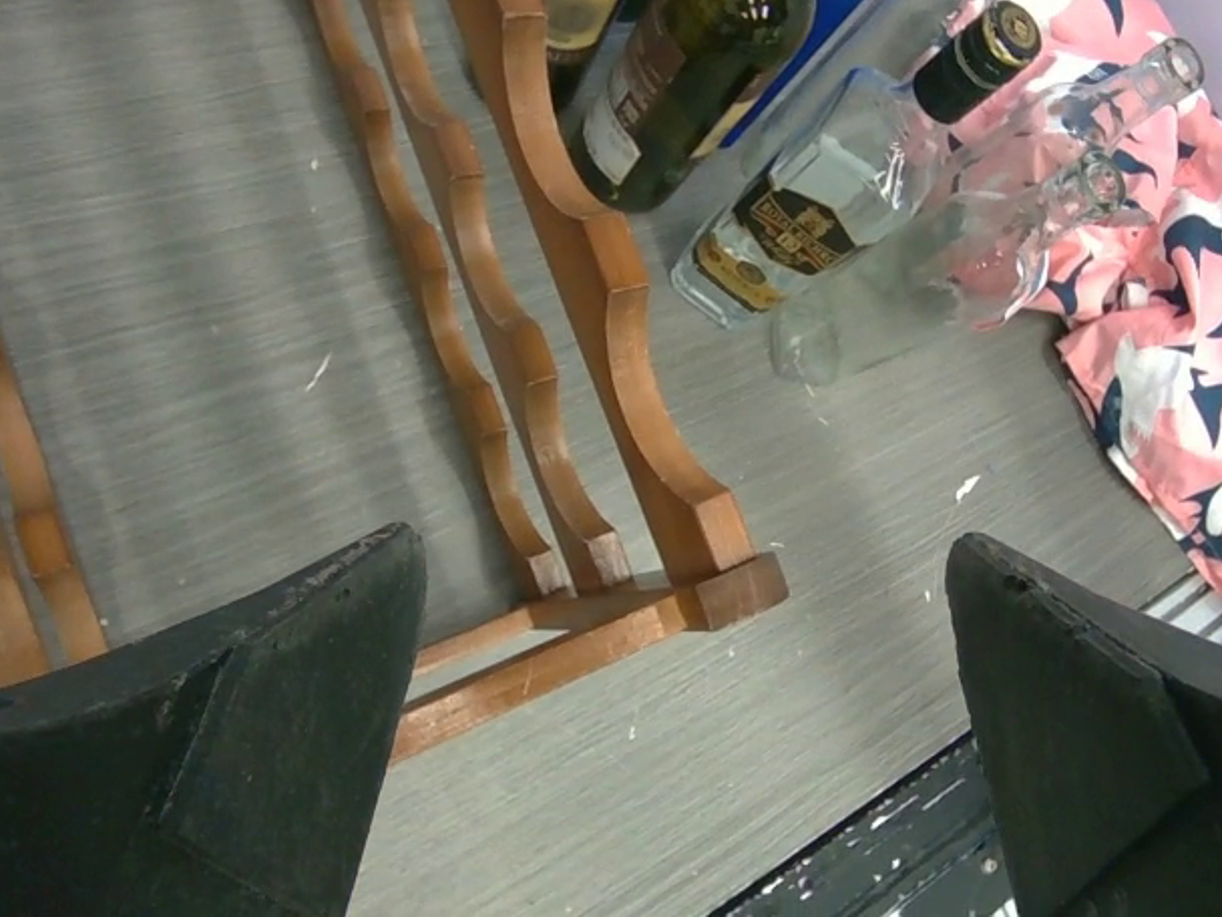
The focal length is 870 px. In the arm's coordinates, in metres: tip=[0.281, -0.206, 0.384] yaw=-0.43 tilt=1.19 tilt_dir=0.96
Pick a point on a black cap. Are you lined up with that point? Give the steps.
Black cap: pixel (989, 51)
Going straight down, the gripper lands at: (420, 640)
Gap right in the image ~ 0.168 m
Gap up in the image ~ 0.221 m
Image right, in the arm's axes = (cos(yaw), sin(yaw)) = (cos(-0.43), sin(-0.43)) = (0.909, -0.417)
Image up, in the arm's axes = (-sin(yaw), cos(yaw)) = (0.417, 0.909)
Move = gap right * image right + gap up * image up = 0.168 * (0.909, -0.417) + 0.221 * (0.417, 0.909) = (0.245, 0.131) m
Goal = tip + move = (0.281, -0.206) + (0.245, 0.131) = (0.526, -0.075) m
Length of the move = sqrt(0.245**2 + 0.131**2) = 0.278 m
Lined up (within 0.02 m)? 0.278 >= 0.02, so no
